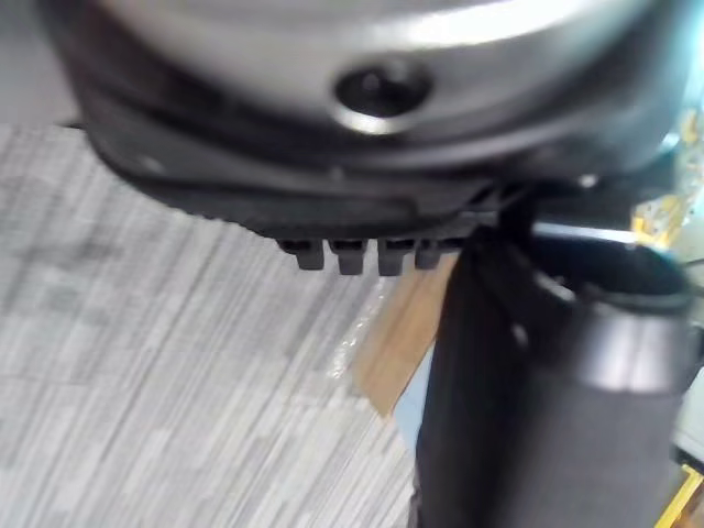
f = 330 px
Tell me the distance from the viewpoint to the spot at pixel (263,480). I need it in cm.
approx. 114.2 cm
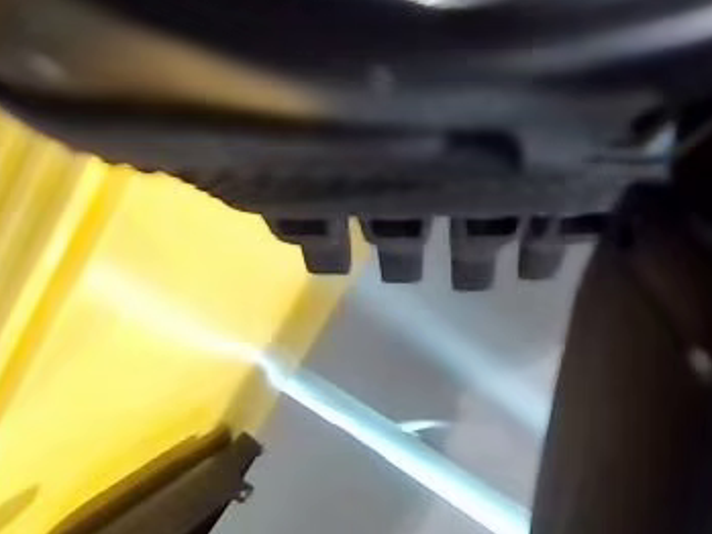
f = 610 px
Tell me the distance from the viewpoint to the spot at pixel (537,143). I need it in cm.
approx. 6.1 cm
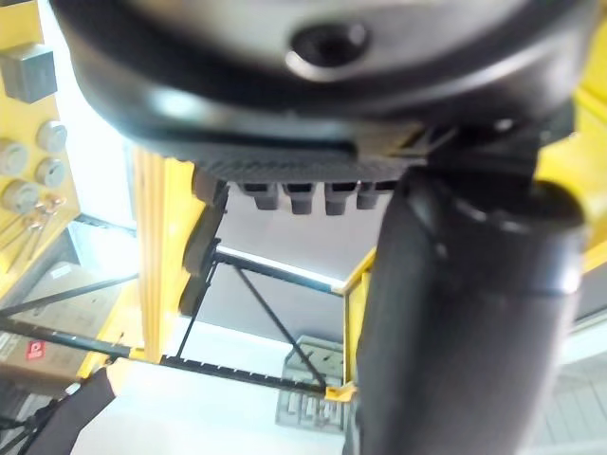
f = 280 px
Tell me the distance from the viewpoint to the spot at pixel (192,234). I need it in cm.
approx. 71.0 cm
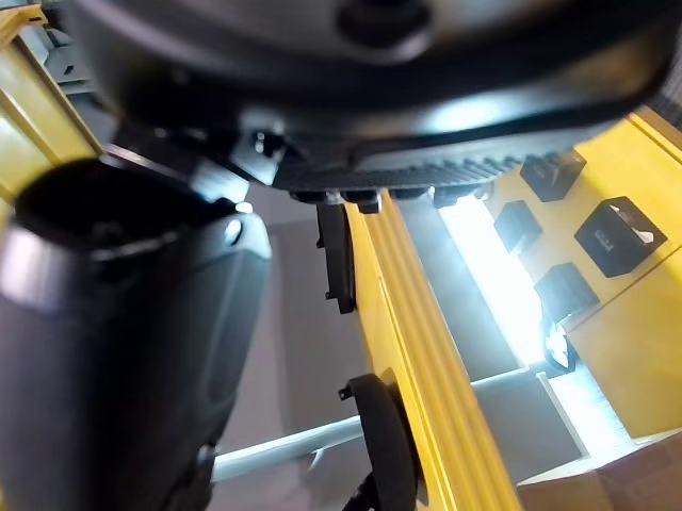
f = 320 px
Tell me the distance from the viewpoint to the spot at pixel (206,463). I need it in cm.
approx. 7.2 cm
